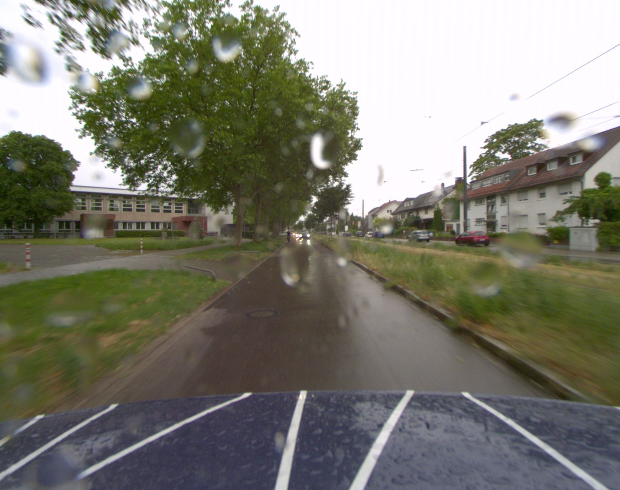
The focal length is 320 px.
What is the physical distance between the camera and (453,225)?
55563 millimetres

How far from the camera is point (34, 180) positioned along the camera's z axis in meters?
41.7

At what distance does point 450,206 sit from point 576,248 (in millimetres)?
37162

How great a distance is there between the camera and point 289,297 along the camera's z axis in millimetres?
7952

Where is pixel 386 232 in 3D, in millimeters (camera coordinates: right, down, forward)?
(17823, -2879, 73578)

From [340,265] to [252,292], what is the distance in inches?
265

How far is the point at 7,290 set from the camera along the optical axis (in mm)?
7327

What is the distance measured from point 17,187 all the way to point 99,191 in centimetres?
1525

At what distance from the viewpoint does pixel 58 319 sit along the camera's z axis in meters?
5.27

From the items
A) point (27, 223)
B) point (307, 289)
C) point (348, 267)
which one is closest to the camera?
point (307, 289)

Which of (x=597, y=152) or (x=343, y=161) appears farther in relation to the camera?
(x=597, y=152)

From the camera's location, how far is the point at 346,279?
417 inches

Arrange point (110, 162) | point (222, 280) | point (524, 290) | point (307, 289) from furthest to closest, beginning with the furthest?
point (110, 162) → point (222, 280) → point (307, 289) → point (524, 290)

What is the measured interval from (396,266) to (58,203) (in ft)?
160

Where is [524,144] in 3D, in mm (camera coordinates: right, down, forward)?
(46847, -21918, 69285)

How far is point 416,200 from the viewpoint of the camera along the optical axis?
232 ft

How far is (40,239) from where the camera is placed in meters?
41.3

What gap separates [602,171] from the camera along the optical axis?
27703mm

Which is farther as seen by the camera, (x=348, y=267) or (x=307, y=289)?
(x=348, y=267)

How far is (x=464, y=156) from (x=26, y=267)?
40.4 metres

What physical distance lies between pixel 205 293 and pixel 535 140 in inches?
2768

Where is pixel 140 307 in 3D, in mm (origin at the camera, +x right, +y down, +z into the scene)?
(-3391, 1250, 6301)

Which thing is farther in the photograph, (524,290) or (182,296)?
(182,296)
